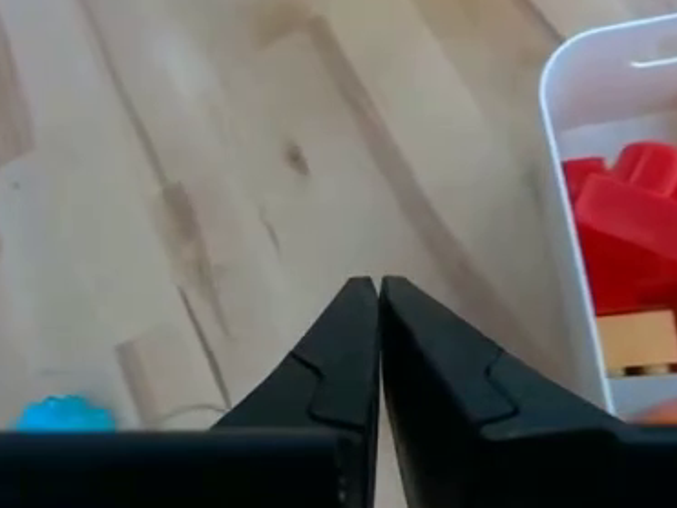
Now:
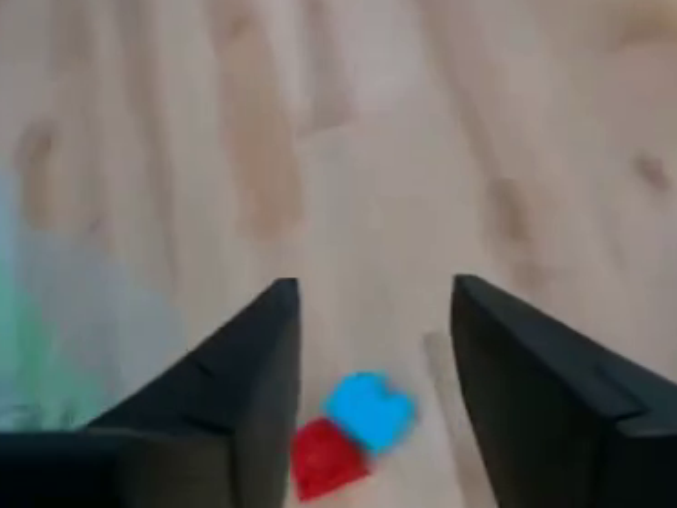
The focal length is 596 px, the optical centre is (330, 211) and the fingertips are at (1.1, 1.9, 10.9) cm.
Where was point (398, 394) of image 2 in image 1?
[89, 410]
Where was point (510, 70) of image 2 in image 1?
[171, 72]
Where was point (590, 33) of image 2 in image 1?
[232, 32]
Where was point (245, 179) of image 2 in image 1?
out of view
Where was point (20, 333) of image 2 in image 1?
out of view
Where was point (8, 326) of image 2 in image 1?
out of view
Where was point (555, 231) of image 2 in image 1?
[221, 226]
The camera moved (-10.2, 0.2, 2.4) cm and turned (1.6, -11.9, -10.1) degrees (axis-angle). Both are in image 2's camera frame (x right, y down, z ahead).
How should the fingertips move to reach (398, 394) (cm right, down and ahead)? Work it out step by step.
Same point in image 1: (89, 410)
Lens distortion: small
With the camera's turn undone = (89, 410) rotated by (-1.6, 11.9, 10.1) degrees = (192, 383)
Parallax in x = 192 - 398 = -206 px
Pixels from centre = 192 - 330 = -138 px
Depth = (focal length × move right - pixels from centre × move ahead) / parallax = (596 × (-10.2) - (-138) × 2.4) / (-206) = (-6079.2 - (-331.2)) / (-206) = -5748 / (-206) = 27.9 cm
Right of the camera = (x - centre x) × depth / focal length = (398 - 330) × 27.9 / 596 = 3.2 cm
Down from the camera = (y - centre y) × depth / focal length = (394 - 211) × 27.9 / 596 = 8.6 cm
Offset = (right, down, depth) - fingertips = (3.2, 8.6, 27.9) - (1.1, 1.9, 10.9) = (2.1, 6.7, 17.0) cm
Between the fingers? no
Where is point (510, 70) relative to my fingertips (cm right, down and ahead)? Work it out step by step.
Same point in image 1: (171, 72)
Lens distortion: small
With the camera's turn undone = (171, 72) rotated by (-1.6, 11.9, 10.1) degrees = (323, 79)
Parallax in x = 323 - 510 = -187 px
Pixels from centre = 323 - 330 = -7 px
Depth = (focal length × move right - pixels from centre × move ahead) / parallax = (596 × (-10.2) - (-7) × 2.4) / (-187) = (-6079.2 - (-16.8)) / (-187) = -6062.4 / (-187) = 32.4 cm
Right of the camera = (x - centre x) × depth / focal length = (510 - 330) × 32.4 / 596 = 9.8 cm
Down from the camera = (y - centre y) × depth / focal length = (70 - 211) × 32.4 / 596 = -7.7 cm
Offset = (right, down, depth) - fingertips = (9.8, -7.7, 32.4) - (1.1, 1.9, 10.9) = (8.7, -9.6, 21.5) cm
Between the fingers? no
